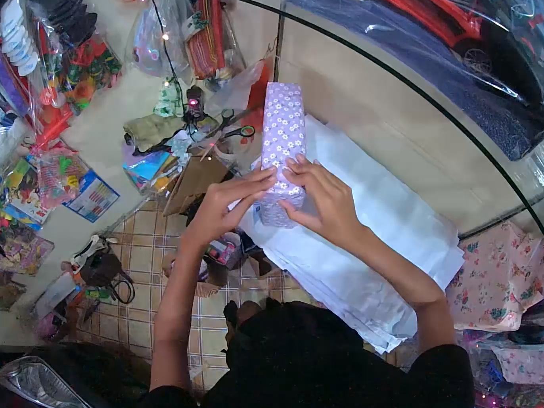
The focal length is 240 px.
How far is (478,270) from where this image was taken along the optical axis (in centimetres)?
36.9

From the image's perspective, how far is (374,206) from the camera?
1.693 feet

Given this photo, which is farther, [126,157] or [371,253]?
[126,157]

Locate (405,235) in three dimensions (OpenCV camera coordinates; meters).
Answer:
(0.300, 0.073, 0.488)

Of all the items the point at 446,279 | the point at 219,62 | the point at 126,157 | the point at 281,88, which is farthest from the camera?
the point at 126,157

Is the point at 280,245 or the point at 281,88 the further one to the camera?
the point at 280,245

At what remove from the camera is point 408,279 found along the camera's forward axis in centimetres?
35.3

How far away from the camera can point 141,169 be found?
0.977 m

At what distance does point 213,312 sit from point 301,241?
1.110 m

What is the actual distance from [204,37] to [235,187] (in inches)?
17.93

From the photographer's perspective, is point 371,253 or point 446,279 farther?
point 446,279

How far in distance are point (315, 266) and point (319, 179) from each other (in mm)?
225

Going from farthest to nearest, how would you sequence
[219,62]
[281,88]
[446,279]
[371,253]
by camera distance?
[219,62]
[446,279]
[281,88]
[371,253]

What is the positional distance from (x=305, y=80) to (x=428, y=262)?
526 mm

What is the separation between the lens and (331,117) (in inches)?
22.28

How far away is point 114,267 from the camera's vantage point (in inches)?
51.94

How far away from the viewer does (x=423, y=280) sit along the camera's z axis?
359 millimetres

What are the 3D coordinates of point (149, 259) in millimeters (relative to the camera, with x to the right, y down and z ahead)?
(-788, 359, 1396)

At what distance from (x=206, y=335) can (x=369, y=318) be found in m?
1.211

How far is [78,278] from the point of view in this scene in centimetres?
119.4

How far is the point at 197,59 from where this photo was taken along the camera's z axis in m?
0.571

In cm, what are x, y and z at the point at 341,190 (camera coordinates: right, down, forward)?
(9.5, -1.9, 32.4)

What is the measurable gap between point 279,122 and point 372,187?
28.5 cm
